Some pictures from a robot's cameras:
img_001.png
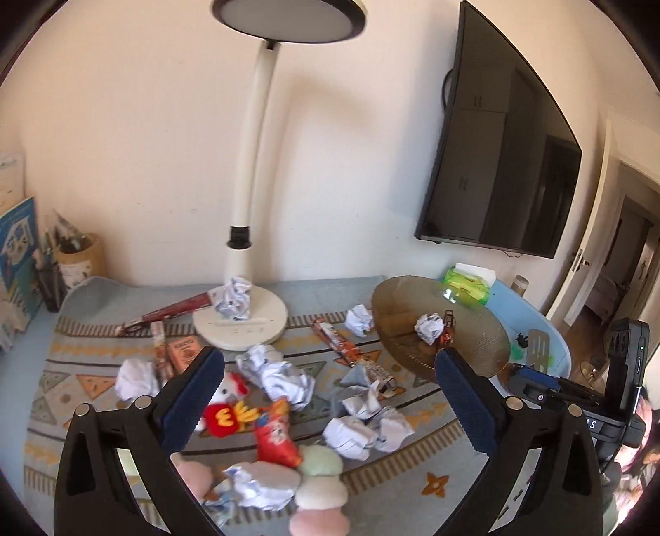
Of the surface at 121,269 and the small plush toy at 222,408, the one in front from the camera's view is the small plush toy at 222,408.
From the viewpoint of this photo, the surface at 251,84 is 26 centimeters away.
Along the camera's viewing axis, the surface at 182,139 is 31 centimeters out.
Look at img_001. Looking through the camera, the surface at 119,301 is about 35 centimeters away.
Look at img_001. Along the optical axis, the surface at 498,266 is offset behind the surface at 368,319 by 42 centimeters.
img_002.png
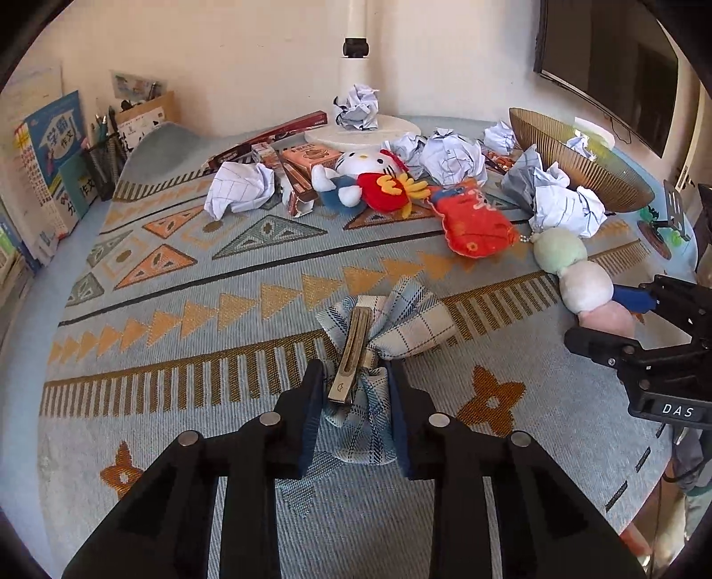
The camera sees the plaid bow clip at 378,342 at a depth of 12 centimeters.
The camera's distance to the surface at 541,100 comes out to 39 centimeters.
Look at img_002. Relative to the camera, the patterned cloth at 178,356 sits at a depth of 13 centimeters.
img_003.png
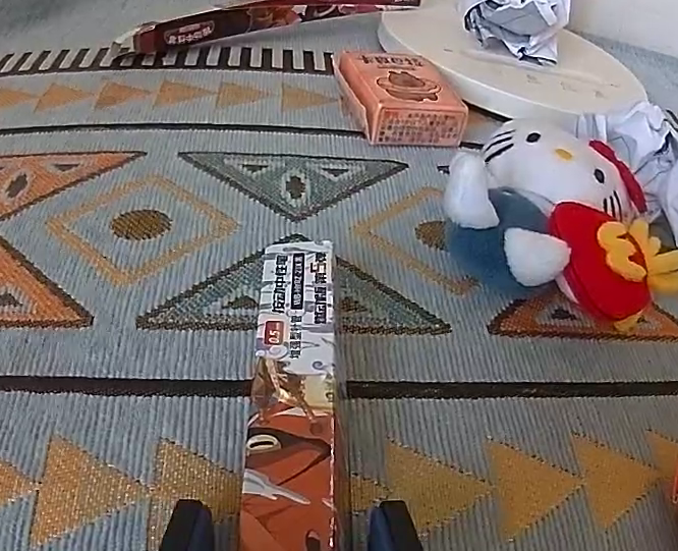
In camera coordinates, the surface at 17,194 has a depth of 20 centimeters.
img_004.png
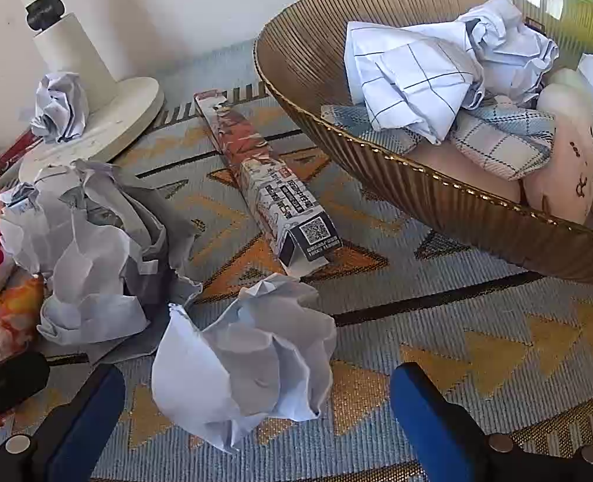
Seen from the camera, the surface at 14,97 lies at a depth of 32 centimeters.
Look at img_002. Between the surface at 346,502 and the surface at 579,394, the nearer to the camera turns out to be the surface at 346,502.
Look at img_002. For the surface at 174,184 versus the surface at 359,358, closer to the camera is the surface at 359,358.
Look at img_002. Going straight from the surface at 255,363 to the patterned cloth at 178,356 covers 5 centimeters.
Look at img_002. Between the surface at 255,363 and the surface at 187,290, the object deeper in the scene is the surface at 187,290.
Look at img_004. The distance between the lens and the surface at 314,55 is 20 centimeters.
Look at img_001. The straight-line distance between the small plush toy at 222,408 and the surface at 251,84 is 40 centimeters.
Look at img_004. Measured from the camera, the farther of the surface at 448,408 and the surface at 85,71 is the surface at 85,71.
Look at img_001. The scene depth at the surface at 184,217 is 38 centimeters.
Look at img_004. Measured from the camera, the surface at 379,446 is 10 centimeters away.
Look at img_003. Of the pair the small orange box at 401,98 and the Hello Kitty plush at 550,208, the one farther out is the small orange box.
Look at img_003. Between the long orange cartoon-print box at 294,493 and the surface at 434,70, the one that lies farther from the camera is the surface at 434,70.
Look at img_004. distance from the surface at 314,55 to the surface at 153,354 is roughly 18 centimeters
